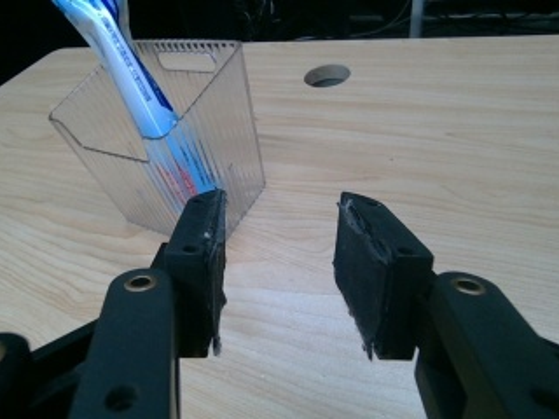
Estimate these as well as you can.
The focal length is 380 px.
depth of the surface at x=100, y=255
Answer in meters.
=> Around 0.289 m.
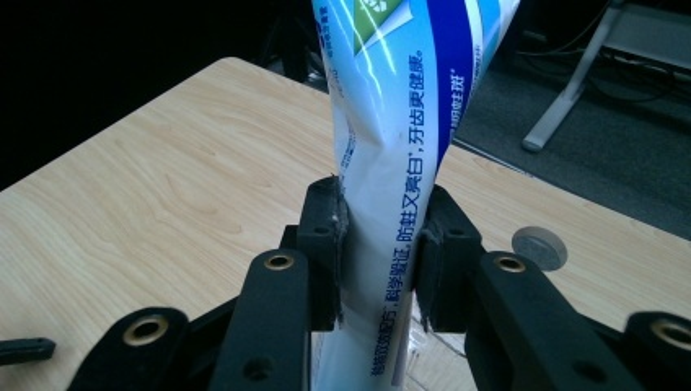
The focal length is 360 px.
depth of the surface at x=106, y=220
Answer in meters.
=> Around 0.390 m.
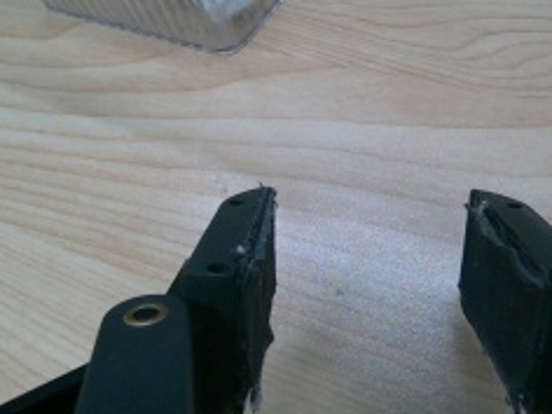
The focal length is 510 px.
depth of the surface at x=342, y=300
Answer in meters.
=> Around 0.120 m.
